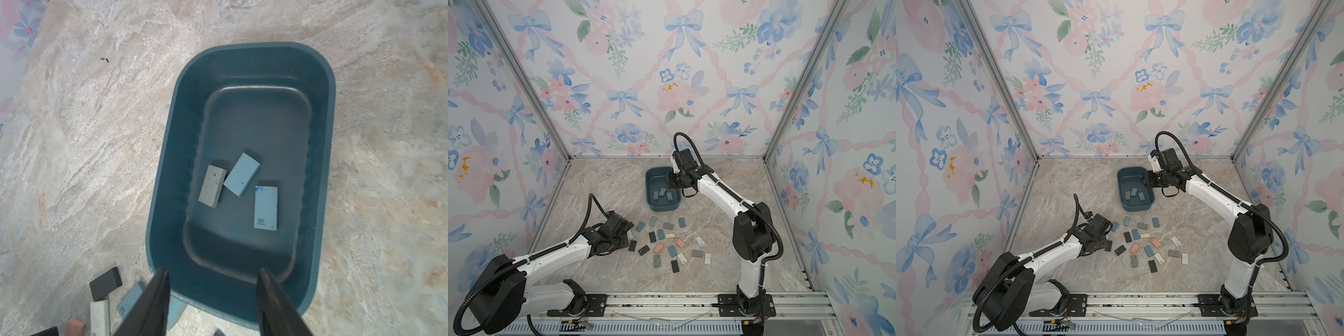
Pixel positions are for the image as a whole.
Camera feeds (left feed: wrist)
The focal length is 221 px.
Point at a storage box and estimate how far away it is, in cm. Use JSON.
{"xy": [322, 176], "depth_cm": 18.5}
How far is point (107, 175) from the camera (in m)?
0.35
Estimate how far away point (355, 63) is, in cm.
25.4
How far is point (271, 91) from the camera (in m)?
0.28
